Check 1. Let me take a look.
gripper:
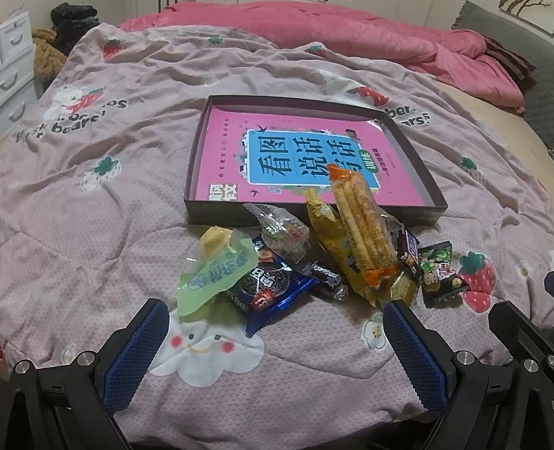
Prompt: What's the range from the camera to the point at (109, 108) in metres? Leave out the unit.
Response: 0.34

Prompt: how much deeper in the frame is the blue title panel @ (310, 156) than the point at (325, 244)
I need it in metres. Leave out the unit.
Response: 0.11

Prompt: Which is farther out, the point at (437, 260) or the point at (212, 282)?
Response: point at (437, 260)

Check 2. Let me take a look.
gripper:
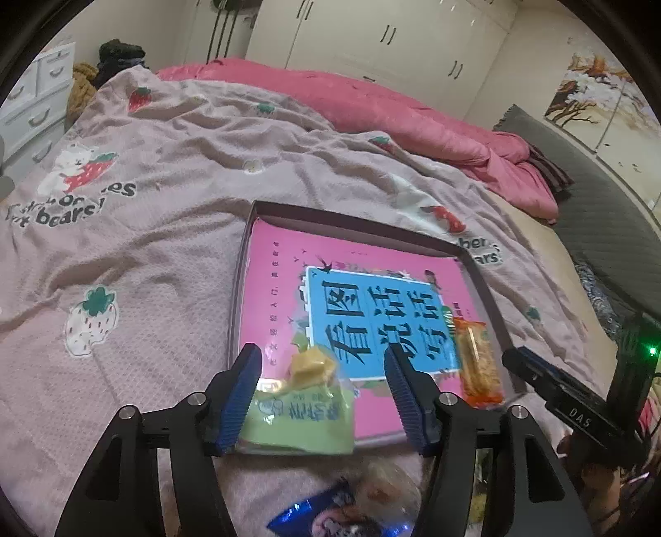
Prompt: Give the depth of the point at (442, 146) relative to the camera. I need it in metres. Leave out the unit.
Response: 0.67

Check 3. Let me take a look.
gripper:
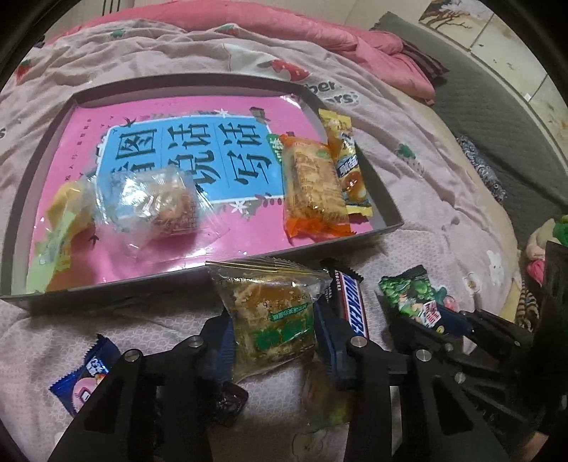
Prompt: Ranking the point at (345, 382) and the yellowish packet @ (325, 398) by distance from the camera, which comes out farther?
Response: yellowish packet @ (325, 398)

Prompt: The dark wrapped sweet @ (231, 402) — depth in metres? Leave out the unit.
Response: 0.08

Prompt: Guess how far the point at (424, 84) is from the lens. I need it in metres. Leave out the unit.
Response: 0.81

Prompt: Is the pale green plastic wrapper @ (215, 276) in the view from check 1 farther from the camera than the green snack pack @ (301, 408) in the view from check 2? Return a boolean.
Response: true

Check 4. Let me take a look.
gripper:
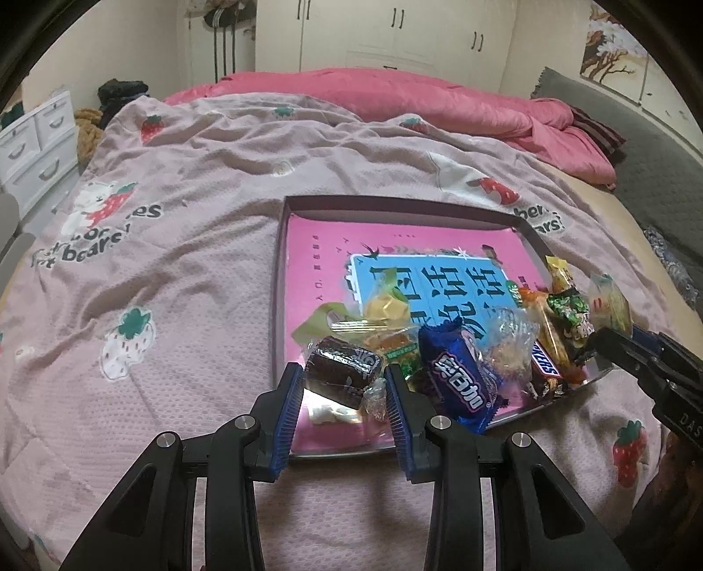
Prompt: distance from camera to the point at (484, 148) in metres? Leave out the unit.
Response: 0.45

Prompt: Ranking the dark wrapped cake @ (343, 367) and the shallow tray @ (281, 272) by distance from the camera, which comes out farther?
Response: shallow tray

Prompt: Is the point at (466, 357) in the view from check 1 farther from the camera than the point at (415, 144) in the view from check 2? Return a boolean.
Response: false

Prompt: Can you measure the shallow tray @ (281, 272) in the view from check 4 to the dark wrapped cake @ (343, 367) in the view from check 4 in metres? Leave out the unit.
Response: 0.12

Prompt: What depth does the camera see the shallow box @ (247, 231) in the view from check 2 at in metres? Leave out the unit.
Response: 0.22

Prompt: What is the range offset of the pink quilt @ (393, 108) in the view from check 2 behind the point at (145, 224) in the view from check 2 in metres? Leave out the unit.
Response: 0.42

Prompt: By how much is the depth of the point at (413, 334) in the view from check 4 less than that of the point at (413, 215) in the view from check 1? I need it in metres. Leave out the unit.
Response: 0.13

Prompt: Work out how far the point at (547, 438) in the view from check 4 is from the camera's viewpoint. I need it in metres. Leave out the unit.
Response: 0.15

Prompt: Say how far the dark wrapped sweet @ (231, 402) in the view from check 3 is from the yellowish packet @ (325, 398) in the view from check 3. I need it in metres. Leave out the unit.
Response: 0.05

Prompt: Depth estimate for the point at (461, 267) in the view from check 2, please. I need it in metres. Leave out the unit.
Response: 0.33

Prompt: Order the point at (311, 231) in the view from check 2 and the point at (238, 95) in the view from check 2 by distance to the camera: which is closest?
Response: point at (311, 231) in the view from check 2

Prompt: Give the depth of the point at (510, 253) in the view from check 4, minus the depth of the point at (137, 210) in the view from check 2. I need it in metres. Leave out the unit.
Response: 0.07

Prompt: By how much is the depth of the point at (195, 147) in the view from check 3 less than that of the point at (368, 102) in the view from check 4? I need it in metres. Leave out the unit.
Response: 0.34

